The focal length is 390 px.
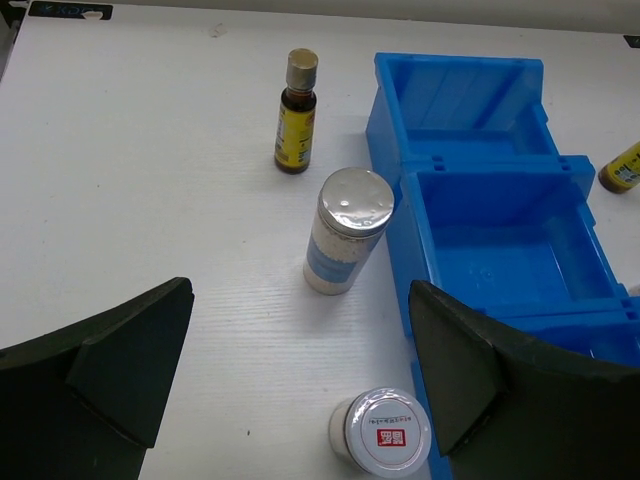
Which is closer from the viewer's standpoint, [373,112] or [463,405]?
[463,405]

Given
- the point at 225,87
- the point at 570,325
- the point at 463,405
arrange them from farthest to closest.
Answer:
1. the point at 225,87
2. the point at 570,325
3. the point at 463,405

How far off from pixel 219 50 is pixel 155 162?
21.4cm

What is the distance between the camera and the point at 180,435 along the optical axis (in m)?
0.35

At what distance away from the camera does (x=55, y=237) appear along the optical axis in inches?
16.24

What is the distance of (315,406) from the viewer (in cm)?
36.9

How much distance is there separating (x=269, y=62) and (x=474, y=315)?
55.1cm

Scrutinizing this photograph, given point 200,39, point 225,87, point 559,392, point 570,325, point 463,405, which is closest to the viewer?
point 559,392

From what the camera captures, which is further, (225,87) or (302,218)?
(225,87)

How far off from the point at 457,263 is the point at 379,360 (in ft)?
0.49

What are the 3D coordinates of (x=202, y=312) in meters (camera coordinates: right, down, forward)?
(-0.111, 0.069, 0.395)

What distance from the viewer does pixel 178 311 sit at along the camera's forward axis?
0.14 m

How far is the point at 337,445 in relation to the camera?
0.33 m

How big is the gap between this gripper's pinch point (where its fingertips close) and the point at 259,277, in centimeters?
27.5

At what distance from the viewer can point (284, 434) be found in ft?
1.17

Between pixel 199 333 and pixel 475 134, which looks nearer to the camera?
pixel 199 333

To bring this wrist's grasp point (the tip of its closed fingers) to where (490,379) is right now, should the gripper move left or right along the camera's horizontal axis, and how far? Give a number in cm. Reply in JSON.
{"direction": "right", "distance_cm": 4.2}

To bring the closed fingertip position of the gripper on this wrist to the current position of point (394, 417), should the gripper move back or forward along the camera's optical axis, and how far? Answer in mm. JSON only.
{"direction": "forward", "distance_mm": 133}

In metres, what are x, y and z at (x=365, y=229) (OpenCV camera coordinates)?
(0.039, -0.011, 0.289)

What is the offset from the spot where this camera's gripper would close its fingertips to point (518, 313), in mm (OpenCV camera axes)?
(170, 39, 162)

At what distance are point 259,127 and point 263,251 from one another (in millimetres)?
178

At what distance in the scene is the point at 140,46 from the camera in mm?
551

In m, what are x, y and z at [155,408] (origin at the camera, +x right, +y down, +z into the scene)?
(-0.047, 0.050, 0.118)

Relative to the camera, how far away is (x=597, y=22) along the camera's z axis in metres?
0.70

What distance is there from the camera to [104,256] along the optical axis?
41.0 cm

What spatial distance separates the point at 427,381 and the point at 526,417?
0.06 m

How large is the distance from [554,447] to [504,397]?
0.043 ft
